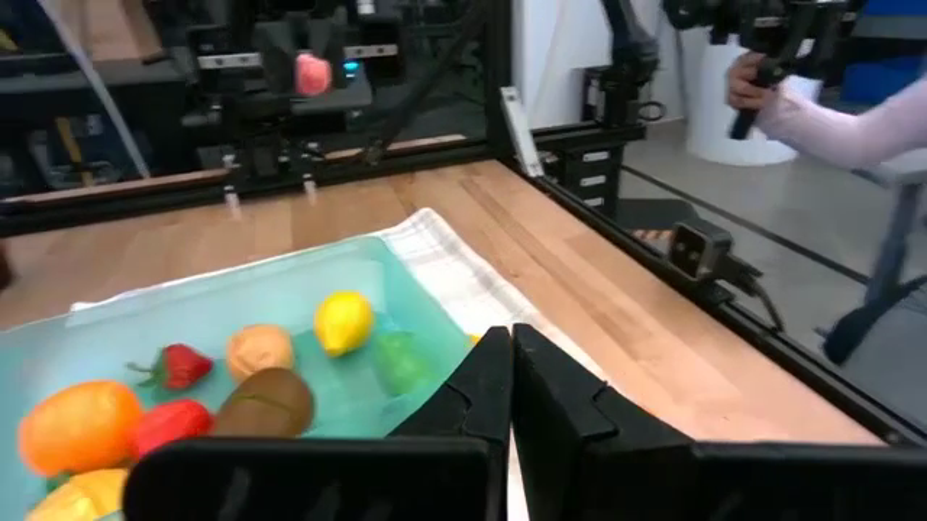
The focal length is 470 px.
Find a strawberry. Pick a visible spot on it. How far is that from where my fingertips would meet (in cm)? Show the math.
Where the fingertips would meet: pixel (511, 347), depth ≈ 11.0 cm
Strawberry: pixel (181, 366), depth ≈ 32.3 cm
Forward = object depth - fingertip depth = 32.3 - 11.0 = 21.3 cm
Right of the fingertips ≈ -20.8 cm
Down from the fingertips ≈ 5.1 cm
Total distance = √(forward² + right² + down²) = √(21.3² + (-20.8)² + 5.1²) = 30.2 cm
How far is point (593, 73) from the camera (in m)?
3.579
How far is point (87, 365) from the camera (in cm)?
31.8
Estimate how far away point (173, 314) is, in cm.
34.2
